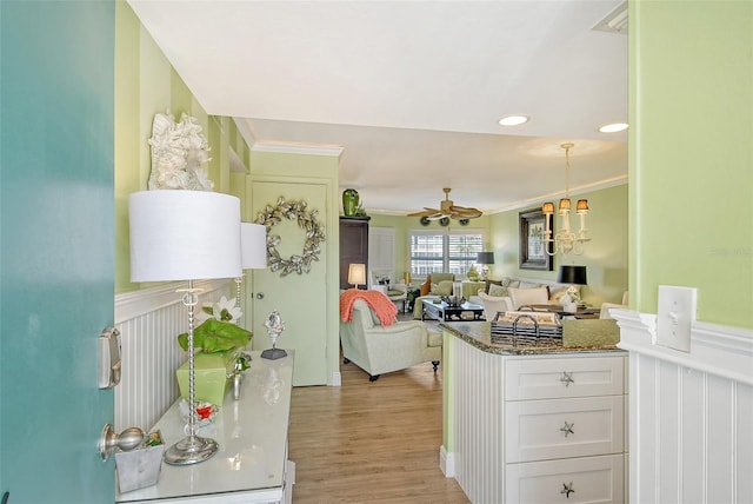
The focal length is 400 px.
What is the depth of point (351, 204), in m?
5.168
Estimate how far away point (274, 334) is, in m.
2.319
